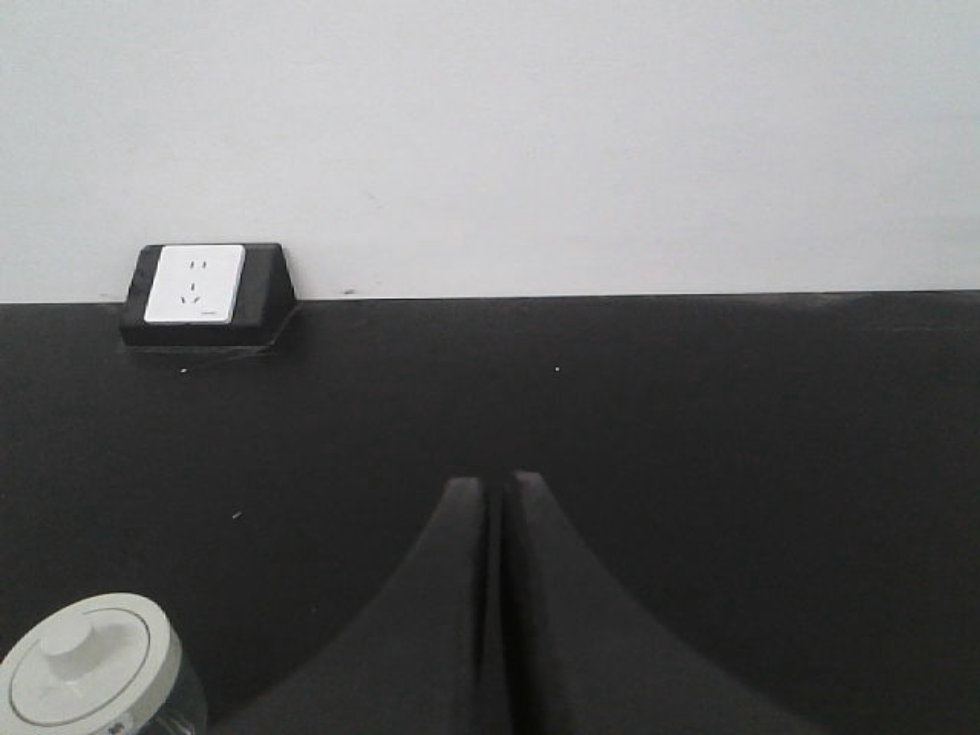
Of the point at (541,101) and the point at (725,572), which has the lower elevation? The point at (725,572)
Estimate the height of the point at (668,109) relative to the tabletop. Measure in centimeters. ~18.2 cm
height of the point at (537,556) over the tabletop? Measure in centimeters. ~30.6 cm
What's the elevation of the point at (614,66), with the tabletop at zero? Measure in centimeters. ~21.9 cm
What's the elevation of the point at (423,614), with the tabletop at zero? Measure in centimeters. ~31.2 cm
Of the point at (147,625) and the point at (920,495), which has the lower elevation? The point at (920,495)
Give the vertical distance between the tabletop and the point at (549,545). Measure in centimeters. ~30.5 cm
